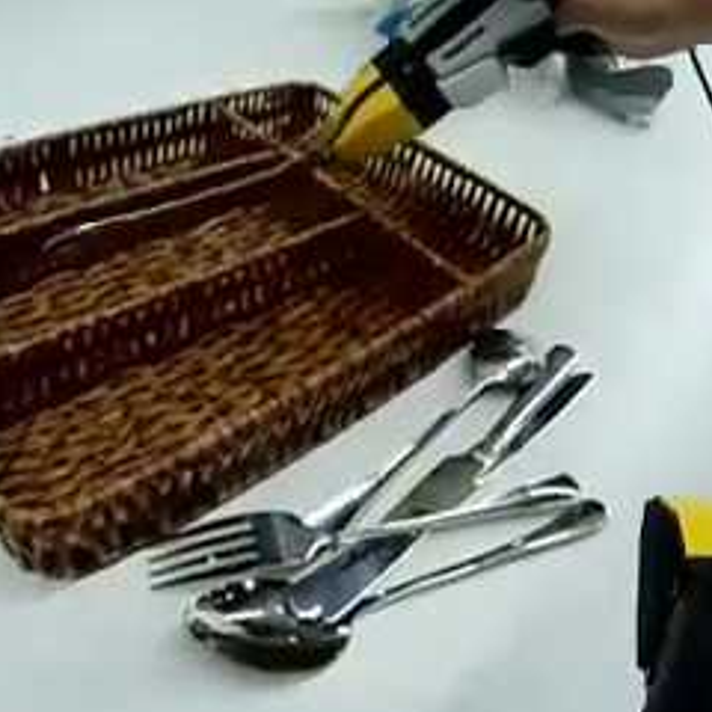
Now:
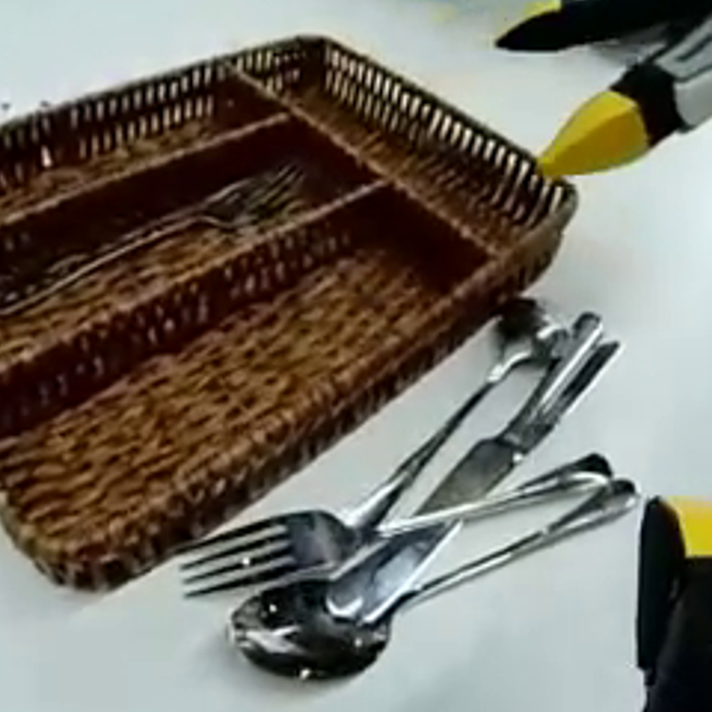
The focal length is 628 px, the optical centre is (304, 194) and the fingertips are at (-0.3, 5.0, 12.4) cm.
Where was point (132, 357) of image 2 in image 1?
[113, 365]
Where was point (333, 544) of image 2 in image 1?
[297, 544]
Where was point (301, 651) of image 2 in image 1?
[256, 640]
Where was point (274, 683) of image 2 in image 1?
[238, 676]
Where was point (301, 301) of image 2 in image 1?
[278, 322]
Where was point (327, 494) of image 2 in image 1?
[294, 498]
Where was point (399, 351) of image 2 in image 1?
[367, 365]
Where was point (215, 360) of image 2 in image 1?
[192, 372]
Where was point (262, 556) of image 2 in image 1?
[226, 551]
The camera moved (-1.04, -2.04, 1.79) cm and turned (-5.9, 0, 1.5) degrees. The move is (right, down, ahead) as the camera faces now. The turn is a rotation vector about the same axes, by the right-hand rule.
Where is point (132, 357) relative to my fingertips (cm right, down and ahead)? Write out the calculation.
Same point in image 1: (113, 365)
Lens distortion: large, but it mostly cancels out here
With the camera's turn undone = (113, 365) rotated by (5.9, 0, -1.5) degrees = (121, 302)
Disparity in y = 302 − 357 = -55 px
Pixels from centre = 302 − 194 = 108 px
Depth = (focal length × move down − pixels from centre × move ahead) / disparity = (628 × (-2.04) − 108 × 1.79) / (-55) = (-1281.12 − 193.32) / (-55) = -1474.44 / (-55) = 26.8 cm
Right of the camera ≈ -7.7 cm
Down from the camera ≈ 7.3 cm
Offset = (right, down, depth) − fingertips = (-7.7, 7.3, 26.8) − (-0.3, 5.0, 12.4) = (-7.4, 2.3, 14.4) cm
Is that point where the fingertips would close? no
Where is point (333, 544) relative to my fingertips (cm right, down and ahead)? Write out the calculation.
Same point in image 1: (297, 544)
Lens distortion: large, but it mostly cancels out here
With the camera's turn undone = (297, 544) rotated by (5.9, 0, -1.5) degrees = (305, 464)
Disparity in y = 464 − 544 = -80 px
Pixels from centre = 464 − 194 = 270 px
Depth = (focal length × move down − pixels from centre × move ahead) / disparity = (628 × (-2.04) − 270 × 1.79) / (-80) = (-1281.12 − 483.3) / (-80) = -1764.42 / (-80) = 22.1 cm
Right of the camera ≈ 1.2 cm
Down from the camera ≈ 13.9 cm
Offset = (right, down, depth) − fingertips = (1.2, 13.9, 22.1) − (-0.3, 5.0, 12.4) = (1.5, 8.9, 9.7) cm
Is that point where the fingertips would close? no
